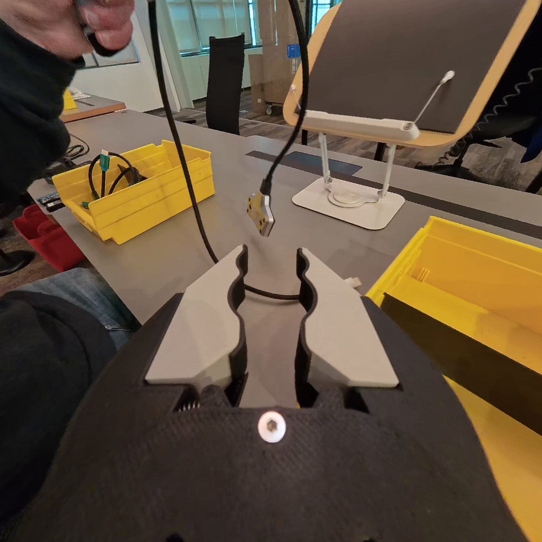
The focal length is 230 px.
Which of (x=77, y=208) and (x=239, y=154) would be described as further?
(x=239, y=154)

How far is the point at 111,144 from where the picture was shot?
3.311 feet

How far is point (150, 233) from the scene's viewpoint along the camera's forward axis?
50.1cm

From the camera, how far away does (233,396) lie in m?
0.260

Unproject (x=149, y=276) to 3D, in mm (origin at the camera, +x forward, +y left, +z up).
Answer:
(409, 218, -10)

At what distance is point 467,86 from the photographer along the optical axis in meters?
0.328

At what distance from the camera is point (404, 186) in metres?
0.577

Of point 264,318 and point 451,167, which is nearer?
point 264,318

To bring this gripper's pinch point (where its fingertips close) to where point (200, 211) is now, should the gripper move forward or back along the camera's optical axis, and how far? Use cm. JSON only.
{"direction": "forward", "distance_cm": 40.2}

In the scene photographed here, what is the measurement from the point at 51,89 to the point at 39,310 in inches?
11.55

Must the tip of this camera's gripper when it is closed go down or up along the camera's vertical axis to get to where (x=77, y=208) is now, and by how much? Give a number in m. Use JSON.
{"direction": "up", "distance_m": 0.119}

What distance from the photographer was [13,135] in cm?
24.7

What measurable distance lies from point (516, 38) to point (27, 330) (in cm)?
69.8

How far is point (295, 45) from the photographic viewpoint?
301.1 centimetres

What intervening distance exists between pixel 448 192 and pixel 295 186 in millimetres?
366

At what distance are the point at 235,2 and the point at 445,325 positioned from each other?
7.110m

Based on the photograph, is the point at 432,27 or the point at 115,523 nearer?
the point at 115,523

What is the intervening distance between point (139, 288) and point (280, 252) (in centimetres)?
25.6

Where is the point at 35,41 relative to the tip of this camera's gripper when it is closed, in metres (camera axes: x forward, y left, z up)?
(0.064, 0.225, 0.204)

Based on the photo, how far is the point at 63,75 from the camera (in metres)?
0.244

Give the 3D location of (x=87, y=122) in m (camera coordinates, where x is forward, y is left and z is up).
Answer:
(1.360, 1.095, 0.891)

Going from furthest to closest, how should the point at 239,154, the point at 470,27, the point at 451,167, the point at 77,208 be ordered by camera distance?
the point at 451,167 > the point at 239,154 > the point at 77,208 > the point at 470,27

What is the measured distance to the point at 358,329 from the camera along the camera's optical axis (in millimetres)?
79

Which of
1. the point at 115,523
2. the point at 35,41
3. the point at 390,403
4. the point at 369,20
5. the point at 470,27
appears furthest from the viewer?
the point at 369,20

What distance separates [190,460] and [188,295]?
0.057 metres

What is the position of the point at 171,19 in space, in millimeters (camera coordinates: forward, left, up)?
(4062, 1773, 4496)

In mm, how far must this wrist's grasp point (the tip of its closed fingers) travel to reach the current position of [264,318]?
199
